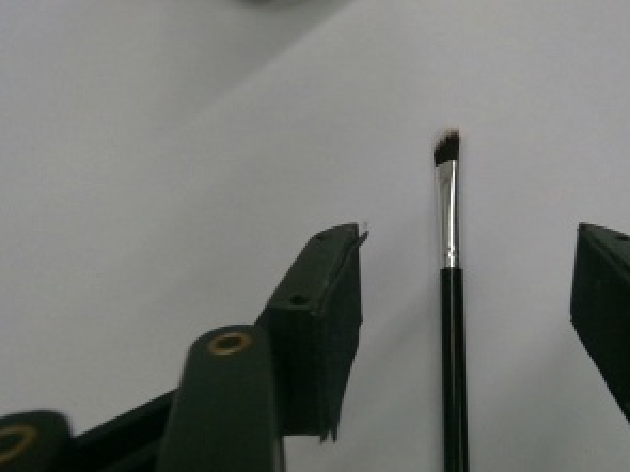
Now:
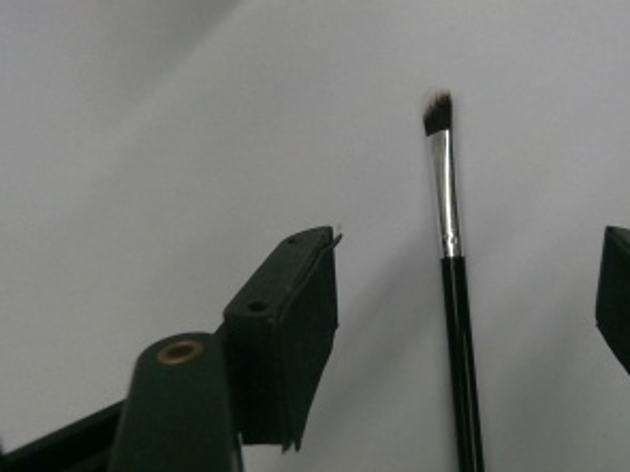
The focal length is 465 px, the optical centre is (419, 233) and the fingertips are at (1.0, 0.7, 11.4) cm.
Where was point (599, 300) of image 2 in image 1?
[572, 296]
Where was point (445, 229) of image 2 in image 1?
[447, 243]
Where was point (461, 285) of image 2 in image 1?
[458, 294]
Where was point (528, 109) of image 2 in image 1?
[525, 149]
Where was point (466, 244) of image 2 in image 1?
[464, 258]
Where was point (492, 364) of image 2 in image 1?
[484, 367]
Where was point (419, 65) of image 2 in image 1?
[434, 107]
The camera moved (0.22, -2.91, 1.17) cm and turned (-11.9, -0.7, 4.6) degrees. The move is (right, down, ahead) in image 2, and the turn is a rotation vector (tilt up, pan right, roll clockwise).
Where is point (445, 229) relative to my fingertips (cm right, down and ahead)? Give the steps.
Match in image 1: (447, 243)
Lens distortion: small
Corrected for the turn = (447, 243) rotated by (11.9, 0.7, -4.6) degrees = (450, 143)
Shift in y = 143 - 229 = -86 px
Pixels from centre = 143 - 233 = -90 px
Depth = (focal length * move down - pixels from centre * move ahead) / shift = (465 * (-2.91) - (-90) * 1.17) / (-86) = (-1353.15 - (-105.3)) / (-86) = -1247.85 / (-86) = 14.5 cm
Right of the camera = (x - centre x) * depth / focal length = (445 - 419) * 14.5 / 465 = 0.8 cm
Down from the camera = (y - centre y) * depth / focal length = (229 - 233) * 14.5 / 465 = -0.1 cm
Offset = (right, down, depth) - fingertips = (0.8, -0.1, 14.5) - (1.0, 0.7, 11.4) = (-0.2, -0.8, 3.1) cm
Would the fingertips close on that exact spot? no
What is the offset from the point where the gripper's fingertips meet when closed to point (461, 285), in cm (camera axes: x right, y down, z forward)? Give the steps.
Match in image 1: (458, 294)
Lens distortion: small
Corrected for the turn = (458, 294) rotated by (11.9, 0.7, -4.6) degrees = (464, 194)
Shift in y = 194 - 285 = -91 px
Pixels from centre = 194 - 233 = -39 px
Depth = (focal length * move down - pixels from centre * move ahead) / shift = (465 * (-2.91) - (-39) * 1.17) / (-91) = (-1353.15 - (-45.63)) / (-91) = -1307.52 / (-91) = 14.4 cm
Right of the camera = (x - centre x) * depth / focal length = (461 - 419) * 14.4 / 465 = 1.3 cm
Down from the camera = (y - centre y) * depth / focal length = (285 - 233) * 14.4 / 465 = 1.6 cm
Offset = (right, down, depth) - fingertips = (1.3, 1.6, 14.4) - (1.0, 0.7, 11.4) = (0.3, 0.9, 3.0) cm
Would the fingertips close on that exact spot? no
